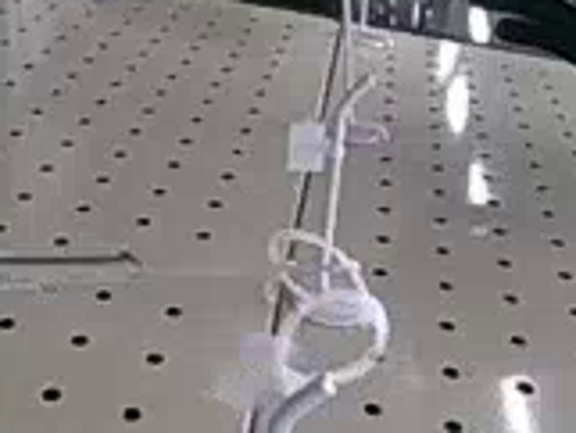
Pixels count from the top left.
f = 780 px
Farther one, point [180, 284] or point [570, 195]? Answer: point [570, 195]
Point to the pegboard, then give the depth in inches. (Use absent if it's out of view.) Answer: [513, 313], 13.6 inches
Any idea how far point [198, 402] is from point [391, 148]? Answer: 9.7 inches
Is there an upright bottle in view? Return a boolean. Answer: false
